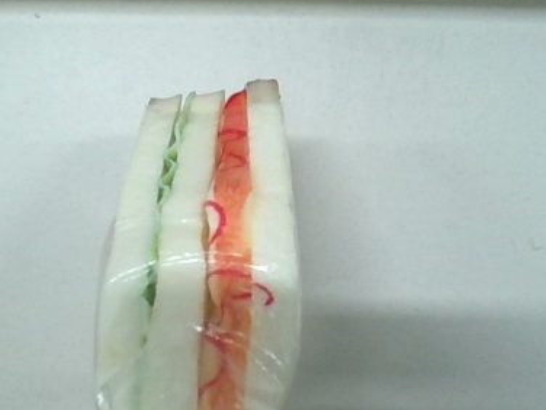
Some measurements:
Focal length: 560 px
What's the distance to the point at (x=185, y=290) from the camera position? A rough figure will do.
About 130 millimetres.

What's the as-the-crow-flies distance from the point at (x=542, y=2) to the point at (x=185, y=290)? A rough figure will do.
About 215 millimetres.

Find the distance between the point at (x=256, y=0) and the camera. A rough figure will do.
About 256 millimetres.

